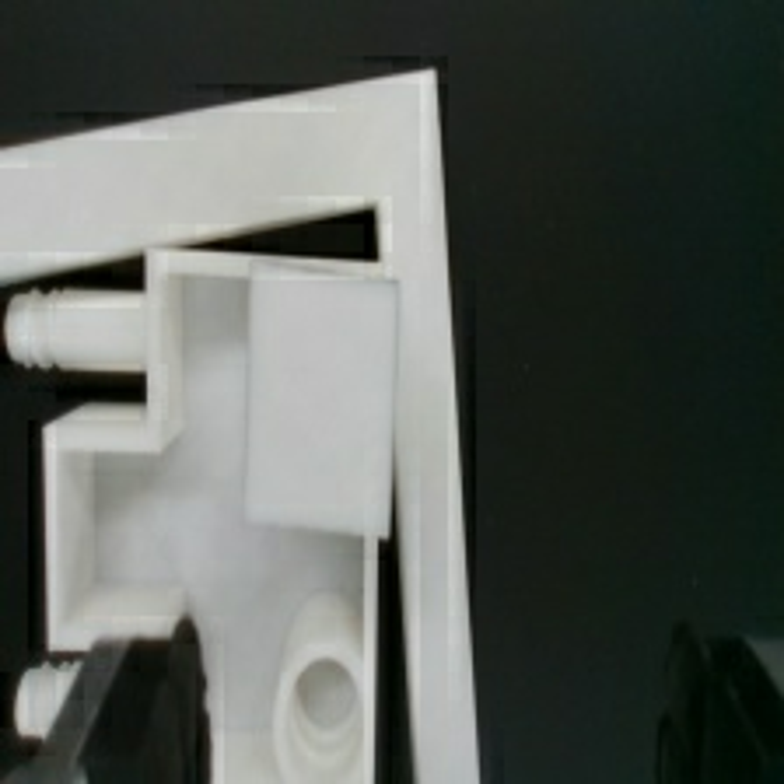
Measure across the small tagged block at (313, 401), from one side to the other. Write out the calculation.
Physical size ≈ 2.9 cm
Edges: (250, 400), (393, 404)
Size in the image = √((393 − 250)² + (404 − 400)²) = 143 px
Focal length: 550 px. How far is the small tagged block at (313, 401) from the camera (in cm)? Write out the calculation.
Depth = focal length × physical size ÷ size in the image = 550 × 2.9 ÷ 143 = 11.2 cm
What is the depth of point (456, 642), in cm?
18.1
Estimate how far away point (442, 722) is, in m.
0.182
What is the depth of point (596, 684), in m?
0.218
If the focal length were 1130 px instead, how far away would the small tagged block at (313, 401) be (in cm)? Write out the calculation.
Depth = focal length × physical size ÷ size in the image = 1130 × 2.9 ÷ 143 = 22.9 cm
